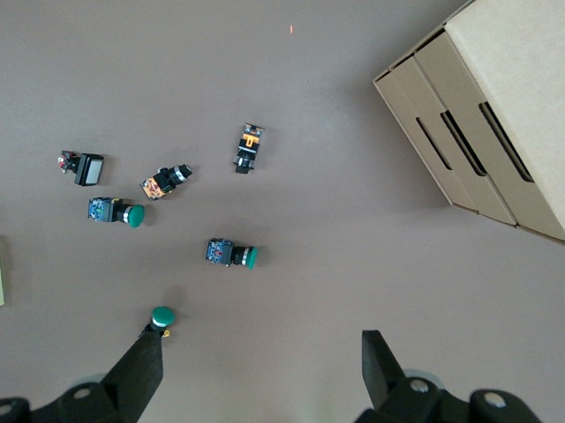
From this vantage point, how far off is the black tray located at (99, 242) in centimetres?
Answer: no black tray visible
